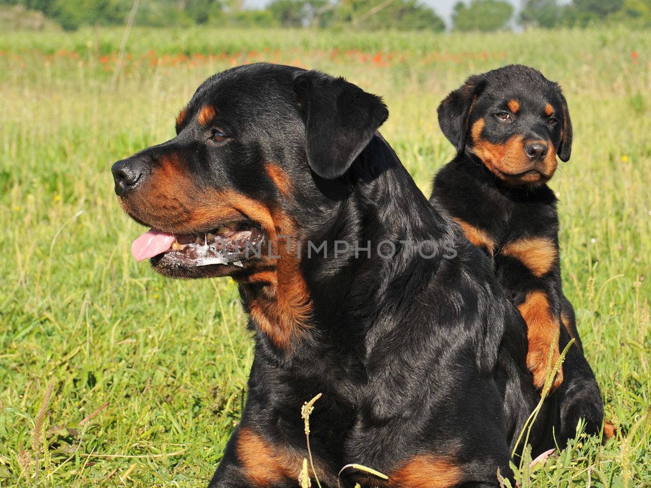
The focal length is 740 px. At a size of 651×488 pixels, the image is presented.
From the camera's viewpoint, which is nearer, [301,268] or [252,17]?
[301,268]

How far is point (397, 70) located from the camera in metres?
16.4

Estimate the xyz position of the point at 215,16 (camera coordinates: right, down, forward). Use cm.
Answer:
(-345, -716, 2325)

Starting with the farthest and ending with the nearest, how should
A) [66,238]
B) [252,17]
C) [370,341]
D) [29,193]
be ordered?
[252,17]
[29,193]
[66,238]
[370,341]

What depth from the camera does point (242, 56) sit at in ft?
46.7

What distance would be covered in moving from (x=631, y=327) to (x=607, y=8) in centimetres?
2174

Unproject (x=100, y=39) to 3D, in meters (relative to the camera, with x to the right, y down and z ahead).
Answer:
(-5.68, -5.16, 18.76)

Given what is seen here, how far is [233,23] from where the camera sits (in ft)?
82.7

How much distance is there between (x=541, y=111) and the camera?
4159 millimetres

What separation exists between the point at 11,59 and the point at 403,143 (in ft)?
45.6

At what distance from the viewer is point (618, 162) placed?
7038 millimetres

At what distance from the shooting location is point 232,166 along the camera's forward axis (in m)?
2.54

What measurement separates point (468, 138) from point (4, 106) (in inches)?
275

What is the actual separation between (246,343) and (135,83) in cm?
728

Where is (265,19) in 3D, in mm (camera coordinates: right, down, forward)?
(-2128, -7963, 26242)

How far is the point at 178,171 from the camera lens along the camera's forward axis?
2527mm

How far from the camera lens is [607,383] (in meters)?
3.53

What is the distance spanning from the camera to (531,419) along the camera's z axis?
2.55 m

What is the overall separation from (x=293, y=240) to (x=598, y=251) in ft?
10.5

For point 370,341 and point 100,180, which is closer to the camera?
point 370,341

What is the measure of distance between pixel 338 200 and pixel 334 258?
0.65ft

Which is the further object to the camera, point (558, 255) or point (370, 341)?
point (558, 255)

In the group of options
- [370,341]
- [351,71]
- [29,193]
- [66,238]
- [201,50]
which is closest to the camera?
[370,341]
